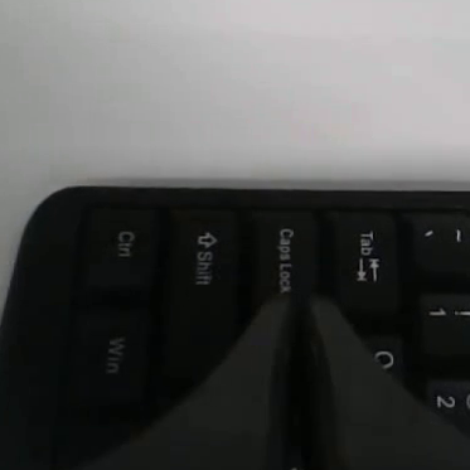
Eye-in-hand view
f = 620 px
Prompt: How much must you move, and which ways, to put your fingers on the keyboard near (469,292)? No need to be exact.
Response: Right by 41 mm, up by 2 mm and forward by 28 mm.

